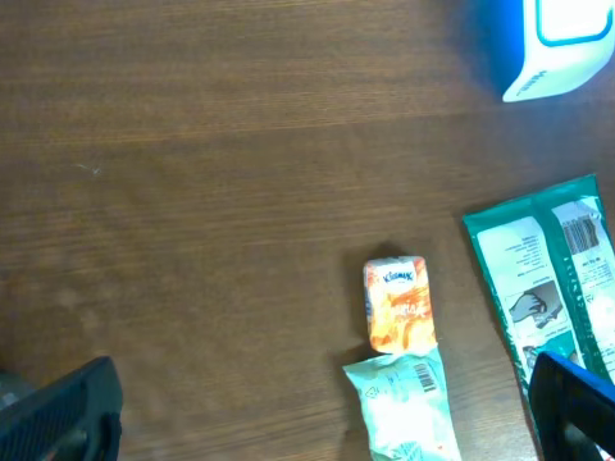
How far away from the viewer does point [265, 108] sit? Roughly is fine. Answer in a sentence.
The camera is 0.38m from point [265, 108].
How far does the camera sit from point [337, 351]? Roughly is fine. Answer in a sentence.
It's about 0.36m away.
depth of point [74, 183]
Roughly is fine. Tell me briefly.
About 0.36m from the camera.
